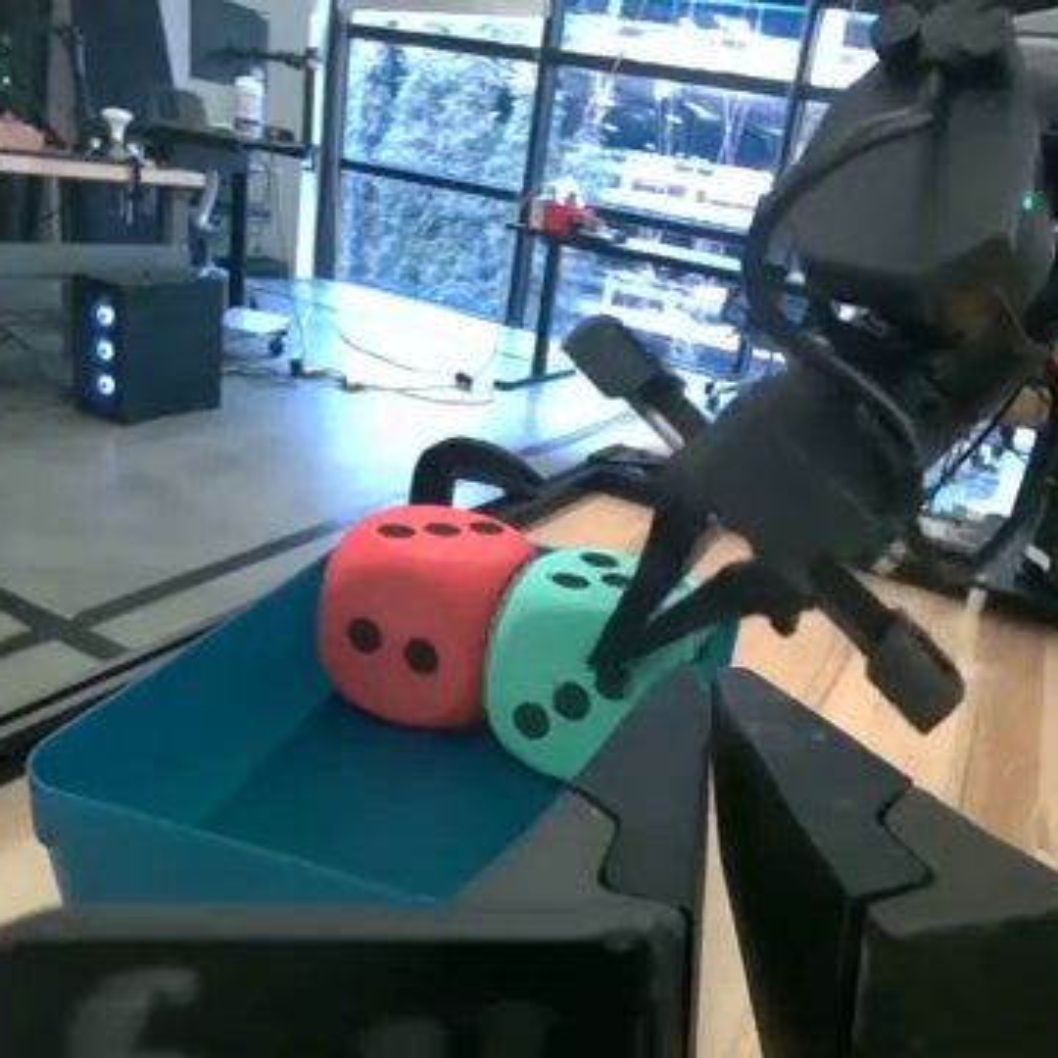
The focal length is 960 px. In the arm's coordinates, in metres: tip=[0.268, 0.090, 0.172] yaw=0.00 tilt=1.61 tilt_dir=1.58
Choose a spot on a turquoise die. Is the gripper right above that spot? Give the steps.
Turquoise die: at (553, 715)
Spot straight below the gripper: below the picture
Gap right in the picture ≈ -0.017 m
Gap up in the picture ≈ 0.259 m
Picture right, in the arm's axes = (cos(yaw), sin(yaw)) = (cos(0.00), sin(0.00)) = (1.000, 0.000)
Picture up, in the arm's axes = (-sin(yaw), cos(yaw)) = (0.000, 1.000)
Move = gap right * picture right + gap up * picture up = -0.017 * (1.000, 0.000) + 0.259 * (0.000, 1.000) = (-0.017, 0.259) m
New position = tip + move = (0.268, 0.090) + (-0.017, 0.259) = (0.251, 0.349) m
Distance to move = sqrt((-0.017)^2 + 0.259^2) = 0.260 m
Lined up (within 0.02 m)? 0.260 >= 0.02, so no
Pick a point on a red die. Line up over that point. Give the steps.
Red die: at (430, 559)
Spot straight below the gripper: below the picture
Gap right in the picture ≈ -0.078 m
Gap up in the picture ≈ 0.280 m
Picture right, in the arm's axes = (cos(yaw), sin(yaw)) = (cos(0.00), sin(0.00)) = (1.000, 0.000)
Picture up, in the arm's axes = (-sin(yaw), cos(yaw)) = (0.000, 1.000)
Move = gap right * picture right + gap up * picture up = -0.078 * (1.000, 0.000) + 0.280 * (0.000, 1.000) = (-0.078, 0.280) m
New position = tip + move = (0.268, 0.090) + (-0.078, 0.280) = (0.190, 0.370) m
Distance to move = sqrt((-0.078)^2 + 0.280^2) = 0.291 m
Lined up before the move (within 0.02 m)? 0.291 >= 0.02, so no
